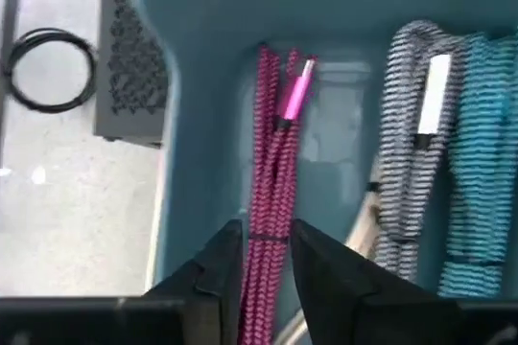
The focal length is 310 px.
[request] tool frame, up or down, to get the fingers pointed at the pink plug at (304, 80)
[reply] To aim directly at the pink plug at (304, 80), the end effector must shift, in its own frame, up.
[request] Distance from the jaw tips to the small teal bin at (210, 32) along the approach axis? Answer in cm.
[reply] 2.2 cm forward.
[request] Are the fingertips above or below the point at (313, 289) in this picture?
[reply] In the picture, the fingertips are above the point at (313, 289).
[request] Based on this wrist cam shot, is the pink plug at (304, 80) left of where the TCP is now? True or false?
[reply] false
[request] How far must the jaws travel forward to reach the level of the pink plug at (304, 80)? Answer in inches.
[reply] I'd say 1.4 in.
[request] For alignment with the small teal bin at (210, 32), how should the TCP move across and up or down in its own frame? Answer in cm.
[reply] You'd move 1.9 cm to the left and 6.6 cm up.
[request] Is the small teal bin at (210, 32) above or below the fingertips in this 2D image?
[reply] The small teal bin at (210, 32) appears above the fingertips in the 2D image.
